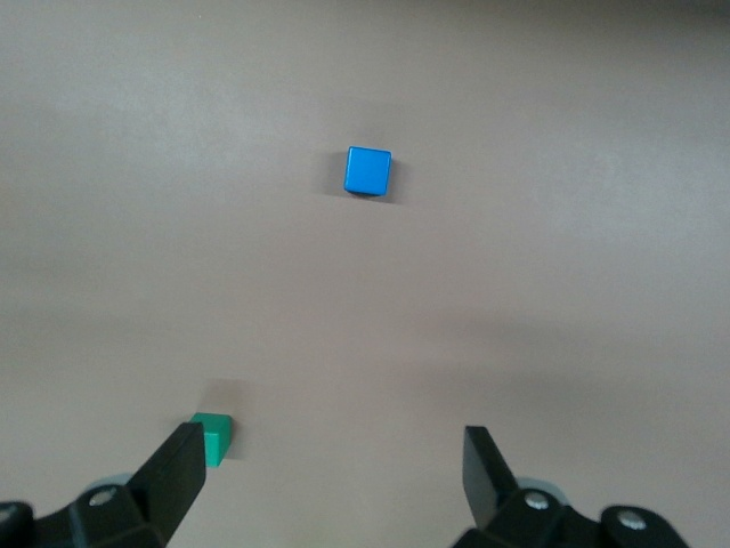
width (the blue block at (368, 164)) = 48 mm.
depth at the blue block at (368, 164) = 506 mm.
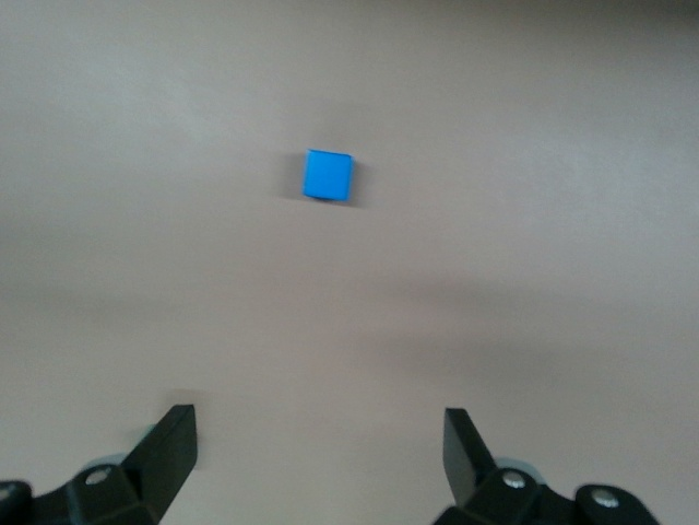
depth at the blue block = 458 mm.
